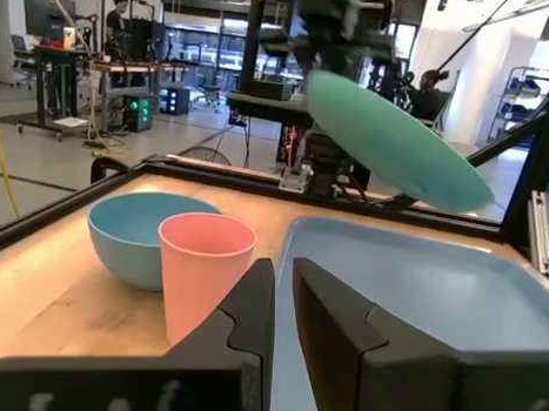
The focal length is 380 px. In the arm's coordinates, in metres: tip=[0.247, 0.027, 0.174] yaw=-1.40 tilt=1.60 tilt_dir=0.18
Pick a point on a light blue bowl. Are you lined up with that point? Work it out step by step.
Light blue bowl: at (127, 216)
Where the gripper would land if it went straight down: below the picture
Offset right in the picture ~ -0.137 m
Offset up in the picture ~ 0.335 m
Picture right, in the arm's axes = (cos(yaw), sin(yaw)) = (cos(-1.40), sin(-1.40)) = (0.170, -0.985)
Picture up, in the arm's axes = (-sin(yaw), cos(yaw)) = (0.985, 0.170)
Move = offset right * picture right + offset up * picture up = -0.137 * (0.170, -0.985) + 0.335 * (0.985, 0.170) = (0.307, 0.192) m
New position = tip + move = (0.247, 0.027) + (0.307, 0.192) = (0.554, 0.219) m
Distance to move = sqrt(0.307**2 + 0.192**2) = 0.362 m
Lined up (within 0.02 m)? 0.362 >= 0.02, so no
